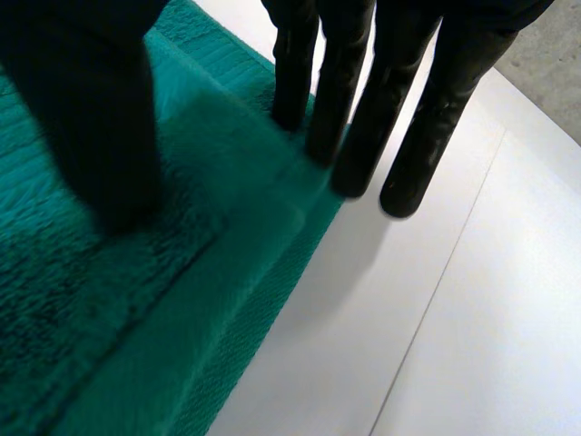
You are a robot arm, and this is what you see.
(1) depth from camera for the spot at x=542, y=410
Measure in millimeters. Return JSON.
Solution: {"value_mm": 156}
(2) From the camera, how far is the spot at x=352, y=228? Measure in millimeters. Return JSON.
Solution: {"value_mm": 157}
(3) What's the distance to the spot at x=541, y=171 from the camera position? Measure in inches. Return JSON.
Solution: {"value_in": 12.4}
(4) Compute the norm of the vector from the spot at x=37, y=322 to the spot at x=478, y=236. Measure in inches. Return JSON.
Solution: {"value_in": 8.2}
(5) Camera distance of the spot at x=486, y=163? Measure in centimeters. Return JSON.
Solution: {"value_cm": 26.3}
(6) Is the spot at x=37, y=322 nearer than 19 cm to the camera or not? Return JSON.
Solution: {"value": true}
